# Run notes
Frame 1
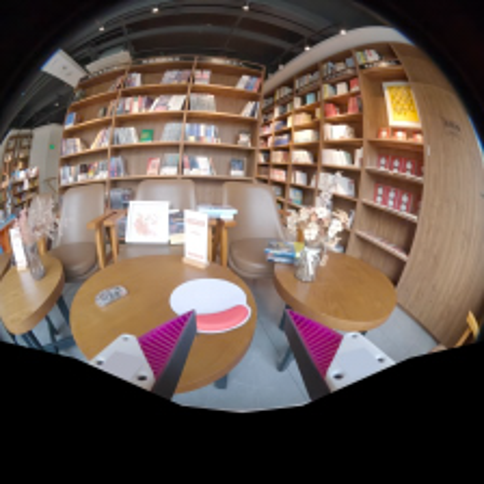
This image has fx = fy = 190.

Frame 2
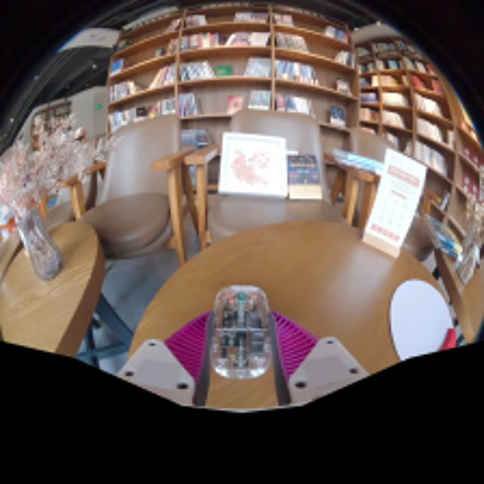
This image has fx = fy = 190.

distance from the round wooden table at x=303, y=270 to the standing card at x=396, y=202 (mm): 261
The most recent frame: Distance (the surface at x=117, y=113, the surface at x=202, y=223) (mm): 1811
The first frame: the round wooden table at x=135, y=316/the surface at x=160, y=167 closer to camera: round wooden table at x=135, y=316
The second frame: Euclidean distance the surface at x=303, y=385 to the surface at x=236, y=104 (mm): 2062
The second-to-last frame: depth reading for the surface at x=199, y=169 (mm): 2013
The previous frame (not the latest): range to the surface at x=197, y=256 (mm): 732
